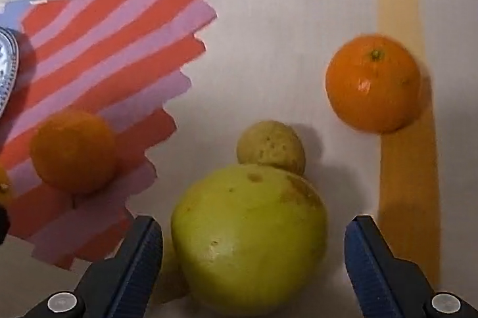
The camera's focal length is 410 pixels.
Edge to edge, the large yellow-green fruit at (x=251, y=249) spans 0.045m.
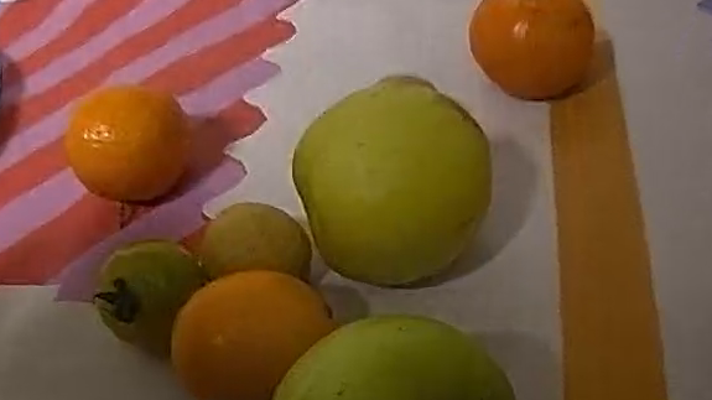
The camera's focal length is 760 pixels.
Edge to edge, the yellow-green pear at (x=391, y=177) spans 0.047m.
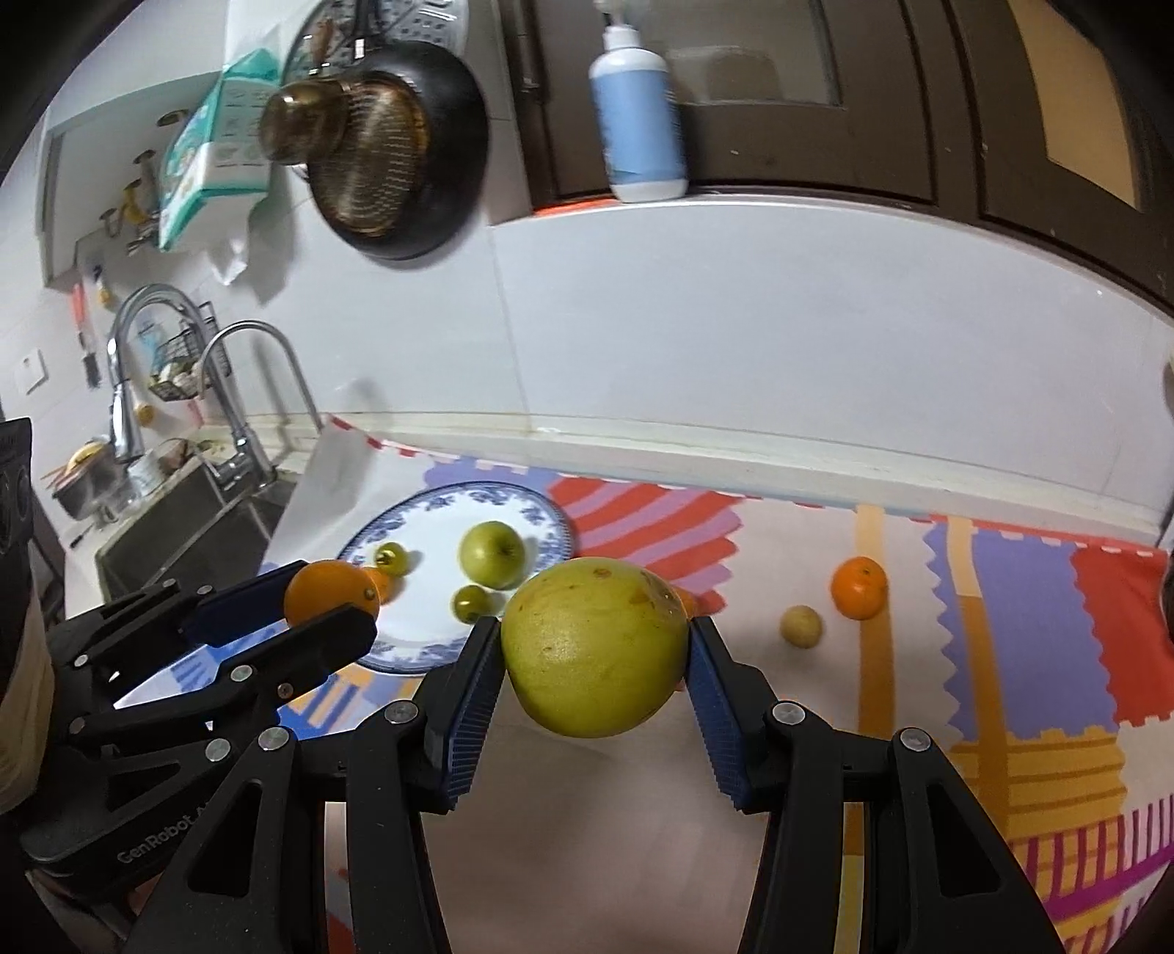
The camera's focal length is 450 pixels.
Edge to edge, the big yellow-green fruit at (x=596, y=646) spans 0.045m.
